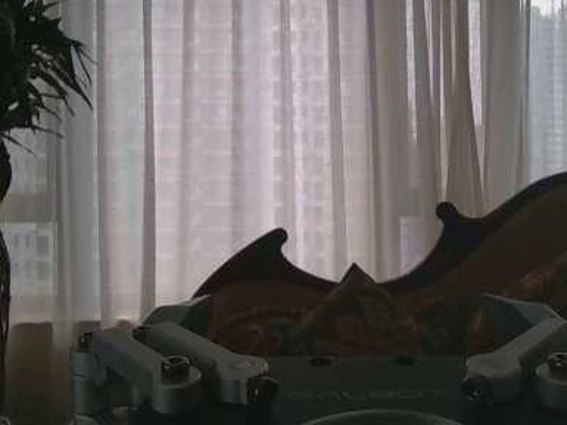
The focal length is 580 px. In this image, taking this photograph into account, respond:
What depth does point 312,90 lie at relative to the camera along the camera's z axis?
2442mm

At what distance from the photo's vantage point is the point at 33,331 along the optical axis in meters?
2.477

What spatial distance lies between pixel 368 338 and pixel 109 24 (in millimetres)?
1724

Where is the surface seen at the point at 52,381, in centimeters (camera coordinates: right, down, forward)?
(-95.1, 69.4, 248.9)

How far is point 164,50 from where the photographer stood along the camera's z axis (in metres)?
2.422

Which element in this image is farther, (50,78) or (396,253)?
(396,253)

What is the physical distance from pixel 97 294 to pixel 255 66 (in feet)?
3.791

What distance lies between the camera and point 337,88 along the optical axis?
7.991 feet

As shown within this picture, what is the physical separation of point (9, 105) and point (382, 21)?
1.507 m

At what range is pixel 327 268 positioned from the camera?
2469 millimetres

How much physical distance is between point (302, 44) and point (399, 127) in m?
0.547

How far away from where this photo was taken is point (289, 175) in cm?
245.6

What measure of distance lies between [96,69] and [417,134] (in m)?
1.385

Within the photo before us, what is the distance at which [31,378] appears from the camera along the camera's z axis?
248.7 cm

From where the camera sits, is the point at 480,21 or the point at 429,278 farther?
the point at 480,21

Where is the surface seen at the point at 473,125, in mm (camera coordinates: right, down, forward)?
(825, -379, 2446)

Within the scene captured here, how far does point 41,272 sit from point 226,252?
0.769 metres

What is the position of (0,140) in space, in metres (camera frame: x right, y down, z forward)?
(-0.843, -0.219, 1.761)

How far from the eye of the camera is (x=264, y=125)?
8.018 feet

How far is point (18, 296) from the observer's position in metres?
2.487

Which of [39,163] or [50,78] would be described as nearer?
[50,78]
